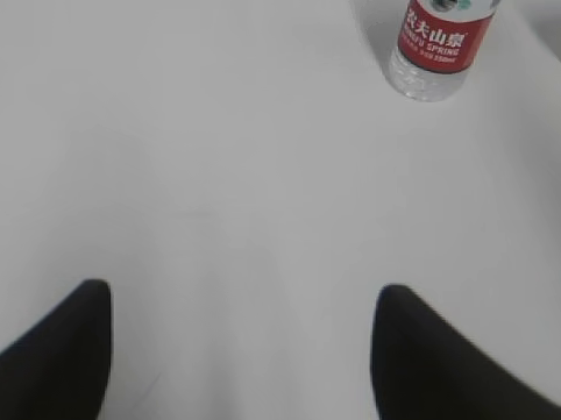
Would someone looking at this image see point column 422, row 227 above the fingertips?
Yes
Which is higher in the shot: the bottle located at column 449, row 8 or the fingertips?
The bottle located at column 449, row 8
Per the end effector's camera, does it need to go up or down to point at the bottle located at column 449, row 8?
Up
